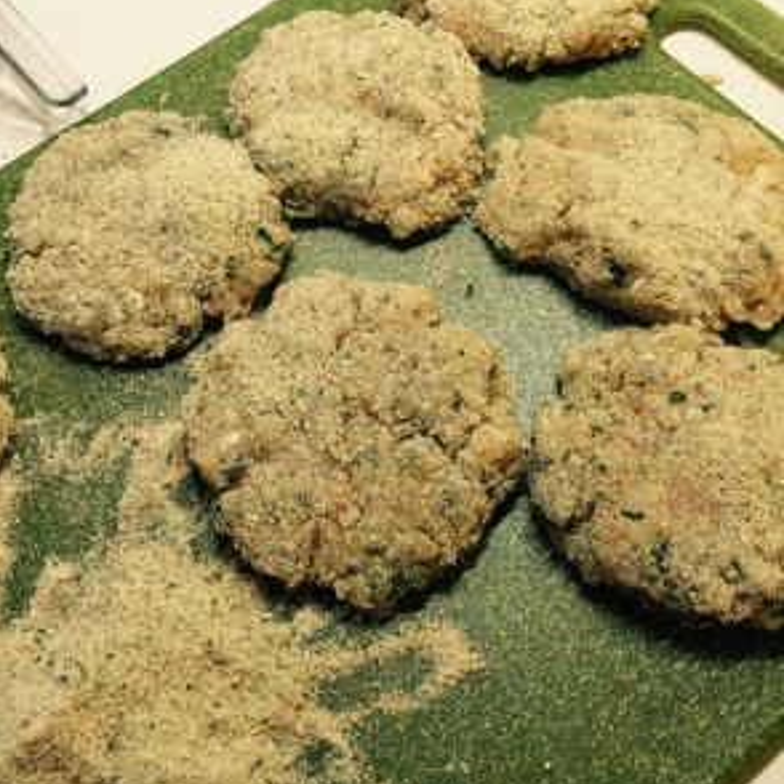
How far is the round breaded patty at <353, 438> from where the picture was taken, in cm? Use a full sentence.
The camera sees the round breaded patty at <353, 438> at a depth of 48.5 cm.
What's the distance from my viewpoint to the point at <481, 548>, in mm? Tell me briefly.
The depth of the point at <481, 548> is 489 mm.
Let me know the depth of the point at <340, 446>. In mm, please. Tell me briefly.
The depth of the point at <340, 446> is 484 mm.
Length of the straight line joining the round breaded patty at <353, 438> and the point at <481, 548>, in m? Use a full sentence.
The distance of the round breaded patty at <353, 438> from the point at <481, 548> is about 0.044 m.
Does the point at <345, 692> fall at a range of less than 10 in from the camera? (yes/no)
No.
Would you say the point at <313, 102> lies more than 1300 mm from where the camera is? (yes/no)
No.
